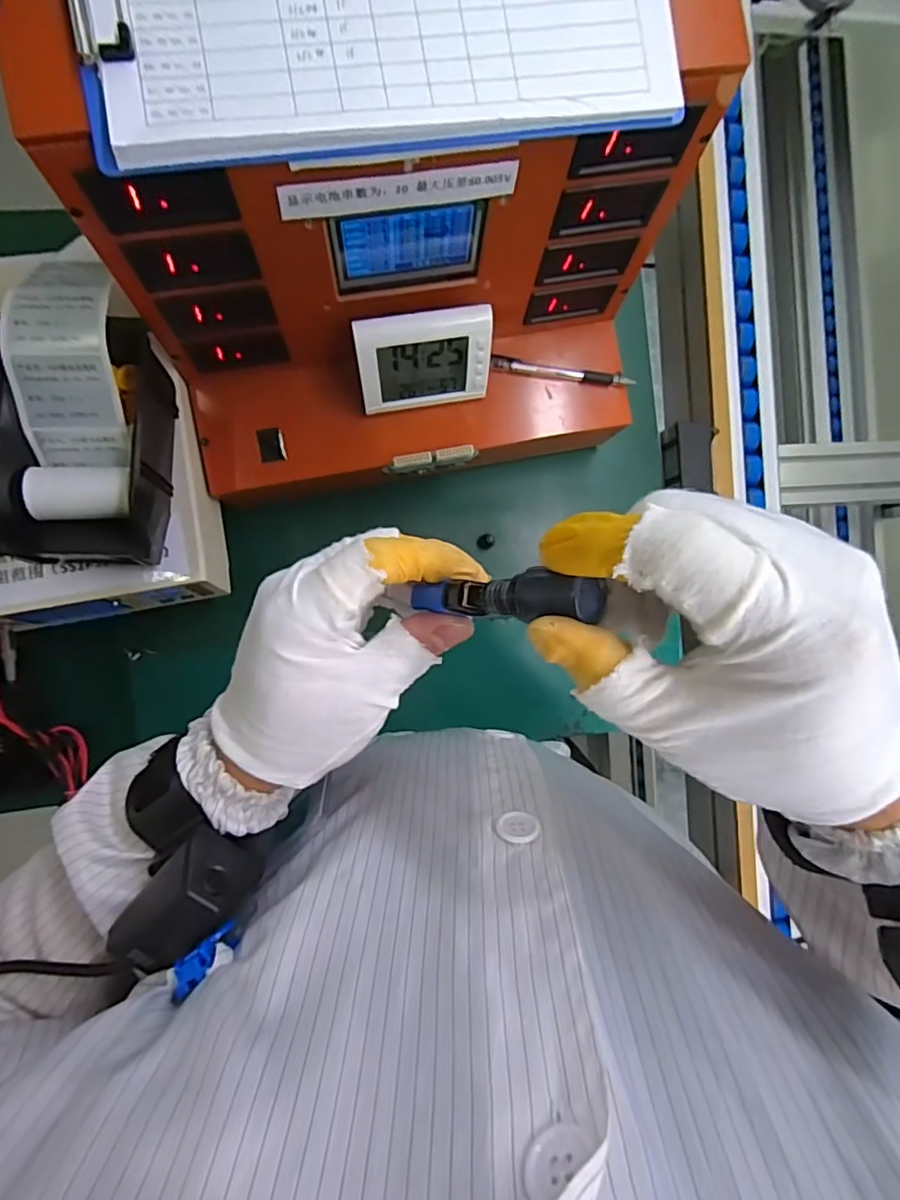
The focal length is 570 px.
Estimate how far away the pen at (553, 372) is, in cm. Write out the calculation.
Opposite edges: (490, 362), (633, 384)
Physical size across the view ≈ 13.6 cm
Size in pixels = √((633 − 490)² + (384 − 362)²) = 145 px
Distance = focal length × physical size / size in pixels = 570 × 13.6 / 145 = 53.5 cm
